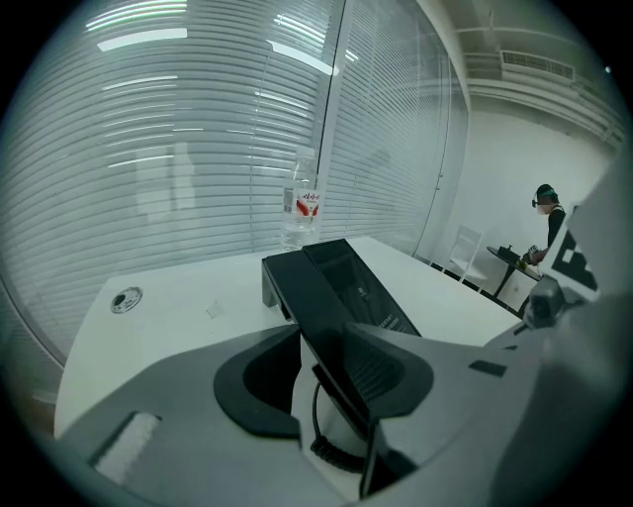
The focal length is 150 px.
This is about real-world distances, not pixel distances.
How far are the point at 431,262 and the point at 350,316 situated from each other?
2596 mm

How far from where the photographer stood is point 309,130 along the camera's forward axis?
1.054 ft

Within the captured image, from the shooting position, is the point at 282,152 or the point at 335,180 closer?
the point at 282,152

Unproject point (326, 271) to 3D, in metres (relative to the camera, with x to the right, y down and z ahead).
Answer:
(0.010, 0.020, 0.157)

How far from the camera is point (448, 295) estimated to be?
28.1 centimetres

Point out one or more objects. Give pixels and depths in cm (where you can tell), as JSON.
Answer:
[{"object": "blinds", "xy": [179, 138]}, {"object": "handset", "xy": [314, 287], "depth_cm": 12.7}, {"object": "small pale scrap", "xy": [215, 310], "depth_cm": 18.4}, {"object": "round disc", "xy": [125, 300]}, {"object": "clear water bottle", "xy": [302, 202]}]

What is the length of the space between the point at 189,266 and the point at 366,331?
13.85 inches

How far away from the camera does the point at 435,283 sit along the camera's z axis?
1.064 feet

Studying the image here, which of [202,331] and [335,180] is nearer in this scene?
[202,331]

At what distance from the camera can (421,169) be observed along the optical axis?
711mm

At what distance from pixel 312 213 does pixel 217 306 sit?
8.63 inches

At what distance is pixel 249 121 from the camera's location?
243 mm

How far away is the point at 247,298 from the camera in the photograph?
0.716ft

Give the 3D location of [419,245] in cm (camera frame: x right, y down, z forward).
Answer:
(91.1, -7.1, 117.9)

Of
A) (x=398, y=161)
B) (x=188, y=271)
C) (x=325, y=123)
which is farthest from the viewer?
(x=398, y=161)

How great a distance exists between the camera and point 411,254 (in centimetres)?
115.2

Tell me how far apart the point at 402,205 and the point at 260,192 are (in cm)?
72.1

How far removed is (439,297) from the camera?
27.2cm
